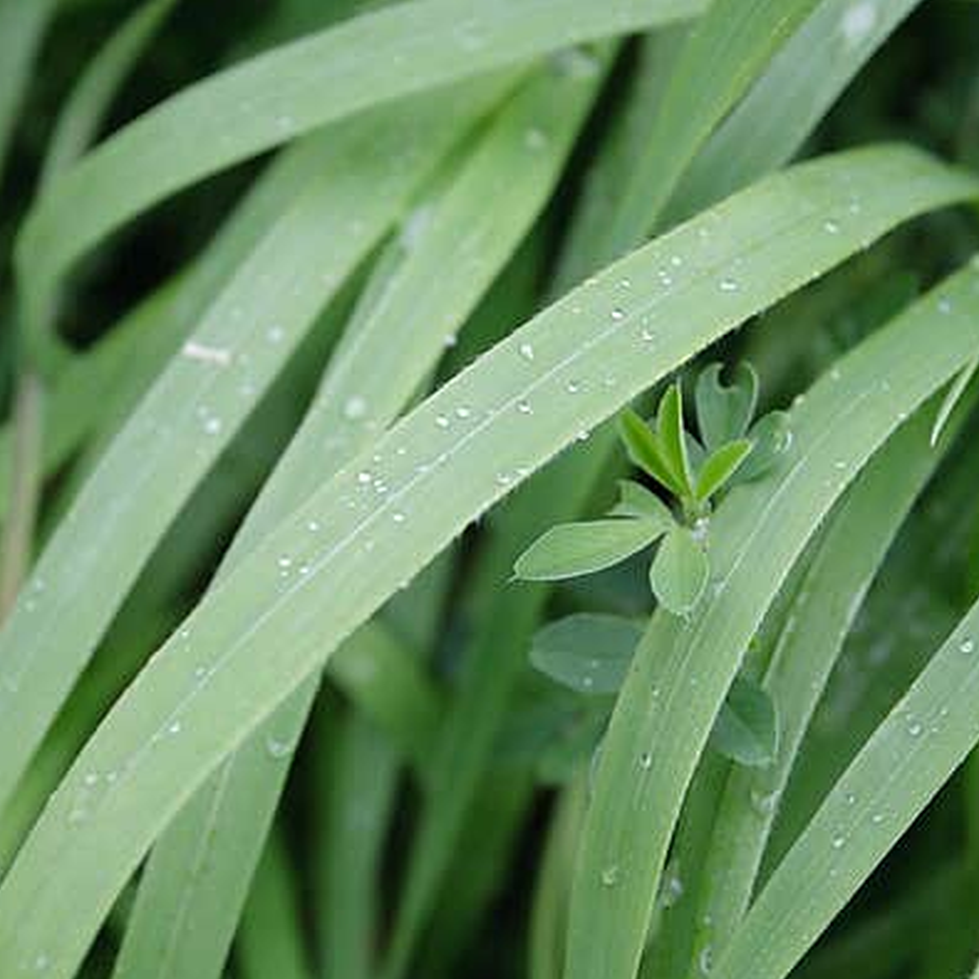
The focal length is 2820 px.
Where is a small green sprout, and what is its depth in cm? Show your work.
Location: (677, 484)
Endpoints: (573, 578), (757, 373)
Size in pixels = √((757 − 573)² + (578 − 373)²) = 275 px
True size ≈ 4.1 cm
Depth = focal length × true size / size in pixels = 2820 × 4.1 / 275 = 42.0 cm
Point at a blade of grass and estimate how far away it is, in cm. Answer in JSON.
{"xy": [261, 772], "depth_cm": 45.6}
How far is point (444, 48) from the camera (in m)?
0.499
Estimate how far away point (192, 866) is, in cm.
45.5
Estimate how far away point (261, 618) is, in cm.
41.9
